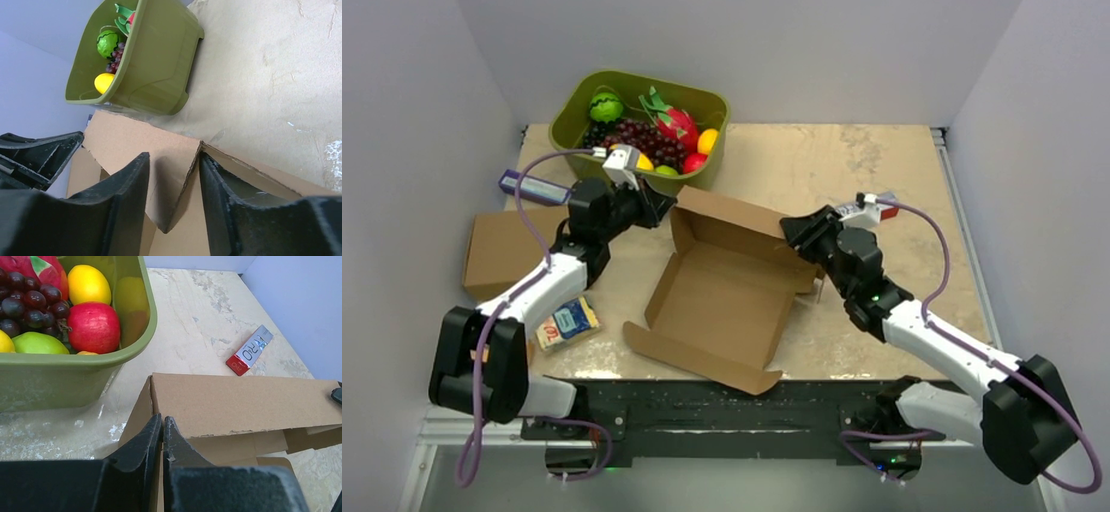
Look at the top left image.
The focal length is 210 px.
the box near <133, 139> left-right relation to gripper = left
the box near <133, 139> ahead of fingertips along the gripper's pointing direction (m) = 0.04
